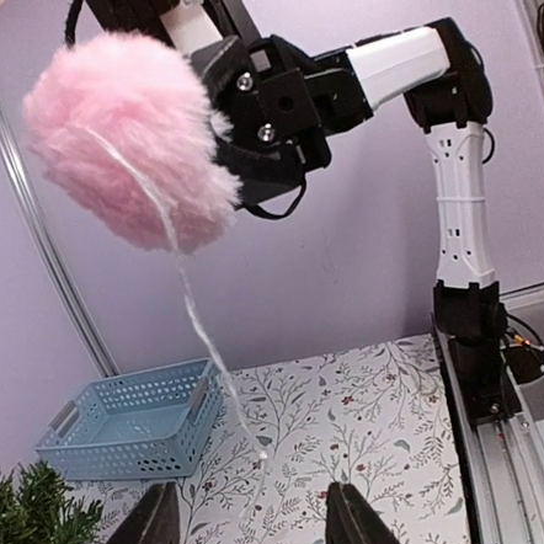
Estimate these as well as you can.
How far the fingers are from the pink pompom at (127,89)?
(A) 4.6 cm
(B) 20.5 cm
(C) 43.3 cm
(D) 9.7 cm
D
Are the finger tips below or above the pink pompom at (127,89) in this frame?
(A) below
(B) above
A
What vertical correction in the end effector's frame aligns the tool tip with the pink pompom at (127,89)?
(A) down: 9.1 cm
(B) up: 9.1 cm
B
